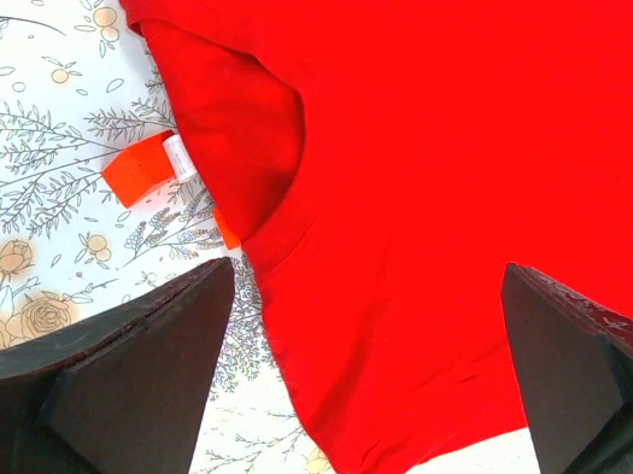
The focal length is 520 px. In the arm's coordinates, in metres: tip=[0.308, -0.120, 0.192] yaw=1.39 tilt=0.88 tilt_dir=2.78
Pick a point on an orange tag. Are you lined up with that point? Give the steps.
Orange tag: at (138, 171)
Where the gripper would land if it went straight down: (313, 243)
Error right in the image ≈ -0.097 m
Error up in the image ≈ 0.040 m
Image right, in the arm's axes = (cos(yaw), sin(yaw)) = (cos(1.39), sin(1.39)) = (0.180, 0.984)
Image up, in the arm's axes = (-sin(yaw), cos(yaw)) = (-0.984, 0.180)
Move = error right × image right + error up × image up = -0.097 × (0.180, 0.984) + 0.040 × (-0.984, 0.180) = (-0.057, -0.088) m
New position = tip + move = (0.308, -0.120) + (-0.057, -0.088) = (0.251, -0.208) m
Length of the move = √((-0.057)² + (-0.088)²) = 0.105 m
Lined up (within 0.02 m)? 0.105 ≥ 0.02, so no
